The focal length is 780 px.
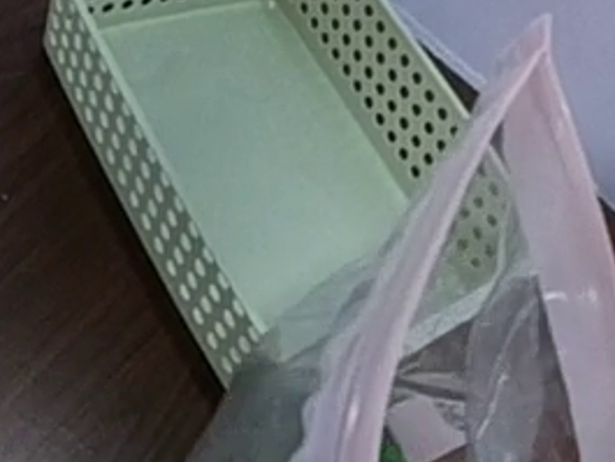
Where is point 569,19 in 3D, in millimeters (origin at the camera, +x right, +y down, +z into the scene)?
(219, -176, 610)

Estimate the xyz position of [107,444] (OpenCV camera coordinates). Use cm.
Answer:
(-10.0, 10.7, 37.5)

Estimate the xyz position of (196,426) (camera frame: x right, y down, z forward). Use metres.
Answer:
(-0.059, 0.102, 0.399)

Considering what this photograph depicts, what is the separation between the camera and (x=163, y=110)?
0.483 m

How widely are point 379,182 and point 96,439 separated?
0.261m

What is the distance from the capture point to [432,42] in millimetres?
677

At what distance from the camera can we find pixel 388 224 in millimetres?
517

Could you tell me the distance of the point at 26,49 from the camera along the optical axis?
18.22 inches

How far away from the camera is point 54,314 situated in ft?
1.295

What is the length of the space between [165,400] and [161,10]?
0.863 feet

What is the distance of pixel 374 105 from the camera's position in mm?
530

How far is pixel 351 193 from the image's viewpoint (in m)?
0.516

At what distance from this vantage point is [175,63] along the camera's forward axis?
19.84 inches

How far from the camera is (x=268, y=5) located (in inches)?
22.29
